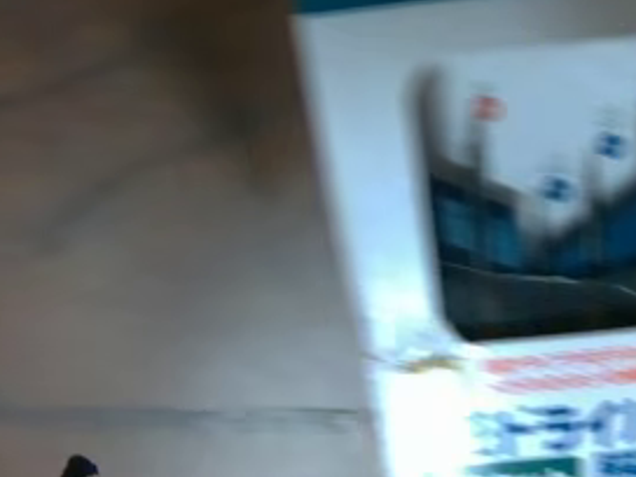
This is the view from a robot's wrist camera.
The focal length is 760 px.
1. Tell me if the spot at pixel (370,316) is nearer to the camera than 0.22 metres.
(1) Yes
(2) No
(1) Yes
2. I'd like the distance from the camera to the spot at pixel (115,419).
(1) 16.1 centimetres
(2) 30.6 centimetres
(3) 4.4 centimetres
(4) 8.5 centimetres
(1) 16.1 centimetres
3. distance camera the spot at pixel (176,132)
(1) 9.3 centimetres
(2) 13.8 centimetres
(2) 13.8 centimetres
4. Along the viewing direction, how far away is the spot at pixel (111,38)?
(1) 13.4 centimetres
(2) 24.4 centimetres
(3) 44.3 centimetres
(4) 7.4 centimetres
(1) 13.4 centimetres
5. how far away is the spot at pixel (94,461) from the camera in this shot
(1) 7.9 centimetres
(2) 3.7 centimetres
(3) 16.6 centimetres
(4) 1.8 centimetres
(3) 16.6 centimetres
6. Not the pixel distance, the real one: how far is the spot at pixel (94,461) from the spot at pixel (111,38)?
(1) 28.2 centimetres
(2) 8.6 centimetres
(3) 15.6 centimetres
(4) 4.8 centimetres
(2) 8.6 centimetres
